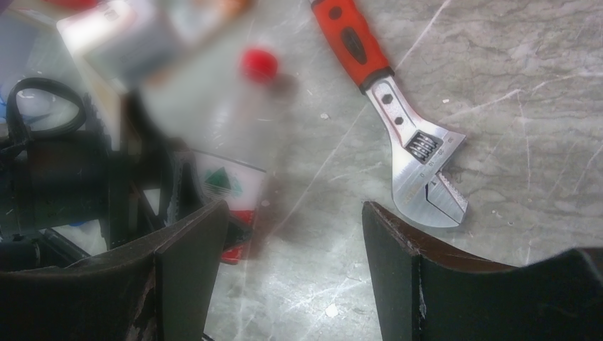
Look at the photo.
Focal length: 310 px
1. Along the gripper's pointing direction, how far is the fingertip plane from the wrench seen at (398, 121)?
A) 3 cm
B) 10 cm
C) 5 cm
B
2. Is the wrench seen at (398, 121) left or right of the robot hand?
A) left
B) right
B
